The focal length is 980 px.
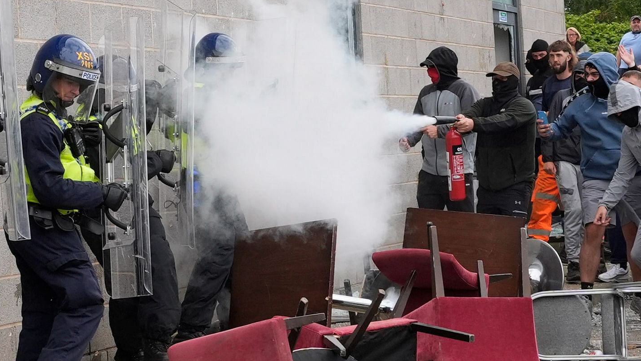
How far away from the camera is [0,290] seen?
5.57 metres

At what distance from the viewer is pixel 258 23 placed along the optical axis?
733 cm

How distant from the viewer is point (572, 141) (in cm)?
889

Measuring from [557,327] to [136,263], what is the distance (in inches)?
94.6

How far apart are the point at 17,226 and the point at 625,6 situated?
141 feet

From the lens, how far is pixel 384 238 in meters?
8.80

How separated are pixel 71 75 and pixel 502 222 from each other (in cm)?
258

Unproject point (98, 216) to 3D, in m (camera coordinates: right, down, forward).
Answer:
(-1.16, 0.19, 5.09)

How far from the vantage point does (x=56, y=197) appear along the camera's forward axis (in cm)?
461

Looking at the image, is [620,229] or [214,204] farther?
[620,229]

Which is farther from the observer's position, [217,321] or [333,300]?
[217,321]

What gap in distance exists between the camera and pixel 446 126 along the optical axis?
307 inches

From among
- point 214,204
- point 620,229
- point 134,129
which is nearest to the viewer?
point 134,129

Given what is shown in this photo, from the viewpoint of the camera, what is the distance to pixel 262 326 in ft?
10.3

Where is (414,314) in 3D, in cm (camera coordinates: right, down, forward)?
(44, 62, 452)

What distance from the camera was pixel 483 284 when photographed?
4.90 metres

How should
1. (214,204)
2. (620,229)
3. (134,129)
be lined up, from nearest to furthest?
(134,129)
(214,204)
(620,229)

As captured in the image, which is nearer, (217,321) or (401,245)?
(217,321)

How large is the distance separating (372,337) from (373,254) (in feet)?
4.74

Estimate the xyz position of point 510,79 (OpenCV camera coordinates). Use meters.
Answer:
(1.54, -0.82, 7.92)

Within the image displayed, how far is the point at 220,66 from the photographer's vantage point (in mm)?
6238

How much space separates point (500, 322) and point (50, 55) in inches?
103

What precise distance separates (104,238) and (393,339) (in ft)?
6.29
